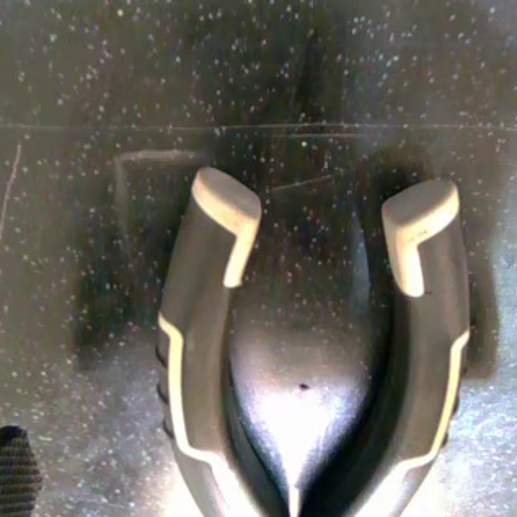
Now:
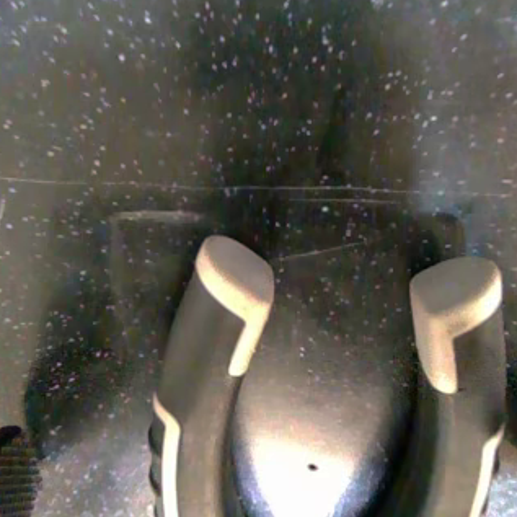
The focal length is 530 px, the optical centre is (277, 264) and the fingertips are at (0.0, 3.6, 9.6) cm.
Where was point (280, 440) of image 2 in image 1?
[274, 362]
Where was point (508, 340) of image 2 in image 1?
[471, 258]
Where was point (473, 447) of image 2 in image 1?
[442, 346]
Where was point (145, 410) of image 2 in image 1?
[152, 336]
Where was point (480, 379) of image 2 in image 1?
[444, 284]
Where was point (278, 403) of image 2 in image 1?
[269, 327]
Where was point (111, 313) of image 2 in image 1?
[118, 248]
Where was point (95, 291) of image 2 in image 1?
[103, 227]
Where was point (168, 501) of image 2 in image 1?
[175, 409]
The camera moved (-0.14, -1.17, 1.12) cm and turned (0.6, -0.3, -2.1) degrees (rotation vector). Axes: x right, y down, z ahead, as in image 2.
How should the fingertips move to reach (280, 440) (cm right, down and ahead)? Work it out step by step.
Same point in image 1: (274, 362)
Lens distortion: small
With the camera's turn undone = (274, 362) rotated by (-0.6, 0.3, 2.1) degrees = (273, 368)
Parallax in y = 368 − 440 = -72 px
Pixels from centre = 368 − 264 = 104 px
Depth = (focal length × move down − pixels from centre × move ahead) / parallax = (530 × (-1.17) − 104 × 1.12) / (-72) = (-620.1 − 116.48) / (-72) = -736.58 / (-72) = 10.2 cm
Right of the camera = (x − centre x) × depth / focal length = (280 − 277) × 10.2 / 530 = 0.1 cm
Down from the camera = (y − centre y) × depth / focal length = (440 − 264) × 10.2 / 530 = 3.4 cm
Offset = (right, down, depth) − fingertips = (0.1, 3.4, 10.2) − (0.0, 3.6, 9.6) = (0.1, -0.2, 0.6) cm
Would the fingertips close on that exact spot? maybe
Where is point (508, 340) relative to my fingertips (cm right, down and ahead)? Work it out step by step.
Same point in image 1: (471, 258)
Lens distortion: small
With the camera's turn undone = (471, 258) rotated by (-0.6, 0.3, 2.1) degrees = (474, 271)
Parallax in y = 271 − 340 = -69 px
Pixels from centre = 271 − 264 = 7 px
Depth = (focal length × move down − pixels from centre × move ahead) / parallax = (530 × (-1.17) − 7 × 1.12) / (-69) = (-620.1 − 7.84) / (-69) = -627.94 / (-69) = 9.1 cm
Right of the camera = (x − centre x) × depth / focal length = (508 − 277) × 9.1 / 530 = 4.0 cm
Down from the camera = (y − centre y) × depth / focal length = (340 − 264) × 9.1 / 530 = 1.3 cm
Offset = (right, down, depth) − fingertips = (4.0, 1.3, 9.1) − (0.0, 3.6, 9.6) = (4.0, -2.3, -0.5) cm
Would the fingertips close on that exact spot? no
